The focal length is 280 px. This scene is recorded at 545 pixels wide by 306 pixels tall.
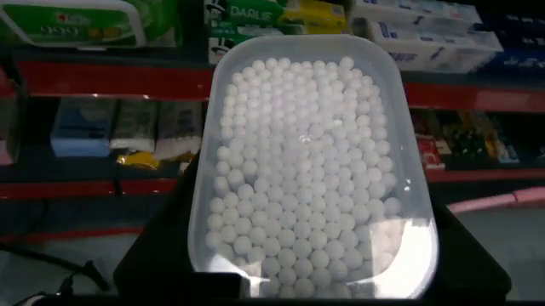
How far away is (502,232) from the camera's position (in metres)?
1.46

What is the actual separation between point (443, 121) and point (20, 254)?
1.57 metres

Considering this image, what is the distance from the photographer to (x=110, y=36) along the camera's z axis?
0.985 feet

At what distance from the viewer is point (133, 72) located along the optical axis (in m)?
0.34

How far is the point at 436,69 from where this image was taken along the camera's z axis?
1.418 ft

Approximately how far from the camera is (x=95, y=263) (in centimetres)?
105.0

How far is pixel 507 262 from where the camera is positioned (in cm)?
140.5

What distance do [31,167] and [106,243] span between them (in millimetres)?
522

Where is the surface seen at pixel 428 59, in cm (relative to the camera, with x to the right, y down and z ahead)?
(23.4, -13.9, 40.8)

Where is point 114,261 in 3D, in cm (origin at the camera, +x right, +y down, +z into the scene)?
(-58.4, 40.8, 105.2)

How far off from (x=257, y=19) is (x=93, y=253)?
1.10 metres

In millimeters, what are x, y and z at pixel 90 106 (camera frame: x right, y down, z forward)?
(-438, -115, 684)

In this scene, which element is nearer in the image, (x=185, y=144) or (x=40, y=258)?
(x=185, y=144)

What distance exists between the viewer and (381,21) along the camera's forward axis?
0.39 metres

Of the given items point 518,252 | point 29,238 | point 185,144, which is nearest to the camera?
point 185,144

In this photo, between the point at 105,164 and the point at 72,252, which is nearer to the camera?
the point at 105,164

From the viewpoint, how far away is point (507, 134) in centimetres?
97.6

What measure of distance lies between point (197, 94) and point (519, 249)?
186.7 cm

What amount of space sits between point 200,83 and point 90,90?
0.430ft

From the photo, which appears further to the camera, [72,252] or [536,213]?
[536,213]

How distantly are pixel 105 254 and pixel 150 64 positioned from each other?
1005mm

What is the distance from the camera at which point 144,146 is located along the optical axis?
0.70m

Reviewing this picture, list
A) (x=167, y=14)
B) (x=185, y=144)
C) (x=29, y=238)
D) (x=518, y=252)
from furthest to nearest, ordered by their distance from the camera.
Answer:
(x=518, y=252) → (x=29, y=238) → (x=185, y=144) → (x=167, y=14)
